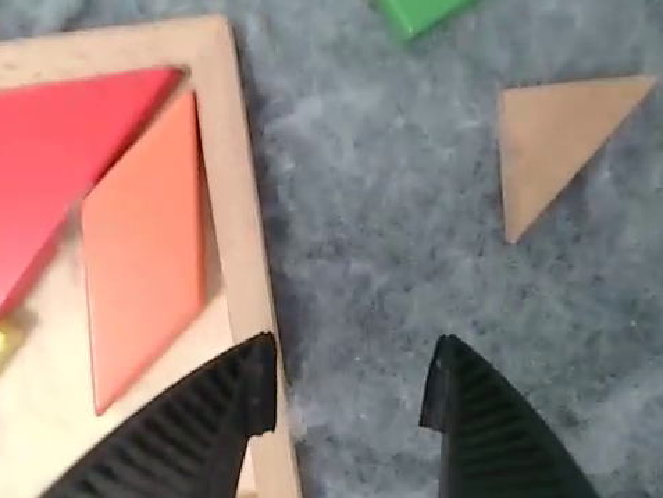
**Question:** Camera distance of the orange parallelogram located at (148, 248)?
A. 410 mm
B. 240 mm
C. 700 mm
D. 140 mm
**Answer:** D.

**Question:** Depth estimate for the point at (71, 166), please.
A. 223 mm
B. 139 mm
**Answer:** B.

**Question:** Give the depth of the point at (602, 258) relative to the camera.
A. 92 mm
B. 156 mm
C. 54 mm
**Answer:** B.

